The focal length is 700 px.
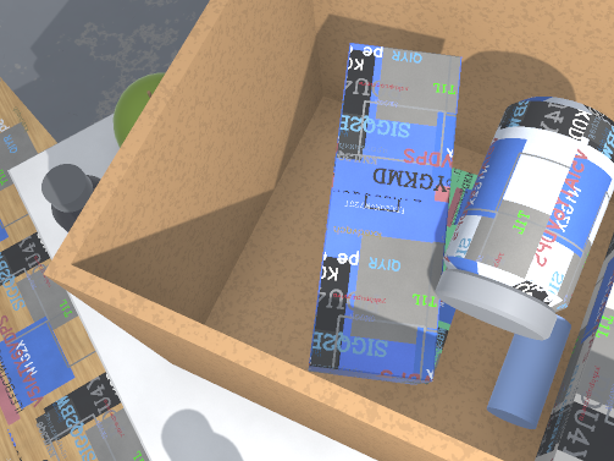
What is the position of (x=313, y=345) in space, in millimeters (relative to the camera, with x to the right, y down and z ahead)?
(3, 61, 371)

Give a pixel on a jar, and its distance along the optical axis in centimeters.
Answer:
[532,214], 33.5 centimeters

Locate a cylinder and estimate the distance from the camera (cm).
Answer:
(527, 377), 45.9 cm

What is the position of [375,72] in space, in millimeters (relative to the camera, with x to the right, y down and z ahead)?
(40, -92, 409)

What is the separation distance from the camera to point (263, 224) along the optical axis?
0.552 metres

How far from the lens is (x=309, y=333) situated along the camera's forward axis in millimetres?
517

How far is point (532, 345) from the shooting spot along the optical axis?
0.467 m

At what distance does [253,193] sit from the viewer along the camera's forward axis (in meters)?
0.517

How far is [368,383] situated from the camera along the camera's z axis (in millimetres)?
500

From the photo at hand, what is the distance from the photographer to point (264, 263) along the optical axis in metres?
0.540

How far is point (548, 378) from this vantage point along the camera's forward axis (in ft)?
1.520

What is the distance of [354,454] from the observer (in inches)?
19.15
